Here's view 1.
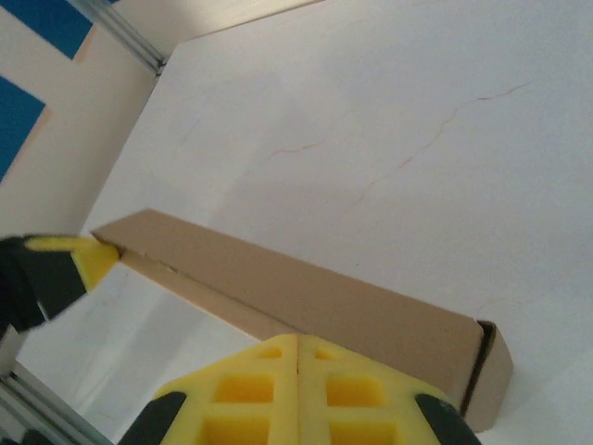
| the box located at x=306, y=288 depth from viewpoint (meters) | 0.197 |
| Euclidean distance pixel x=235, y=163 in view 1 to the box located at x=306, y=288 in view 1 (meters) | 0.371 |
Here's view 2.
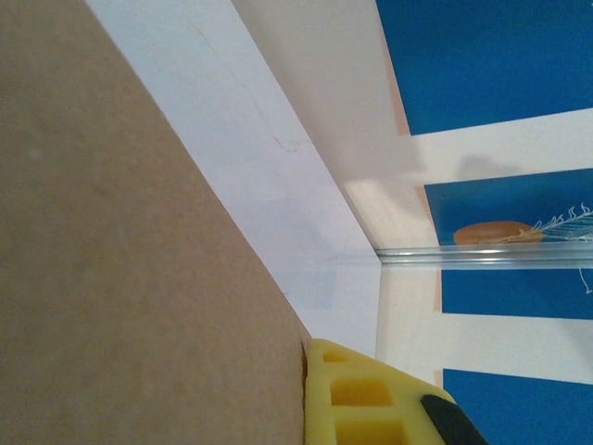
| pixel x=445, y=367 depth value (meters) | 0.719 |
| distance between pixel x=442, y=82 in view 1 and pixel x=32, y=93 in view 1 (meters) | 0.715 |
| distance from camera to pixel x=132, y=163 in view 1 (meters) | 0.695 |
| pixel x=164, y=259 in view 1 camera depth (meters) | 0.244 |
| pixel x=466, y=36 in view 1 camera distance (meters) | 0.418 |
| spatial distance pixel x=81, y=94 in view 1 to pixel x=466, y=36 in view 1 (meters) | 0.723 |
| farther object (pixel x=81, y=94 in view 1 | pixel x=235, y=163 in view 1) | pixel x=81, y=94 in view 1 |
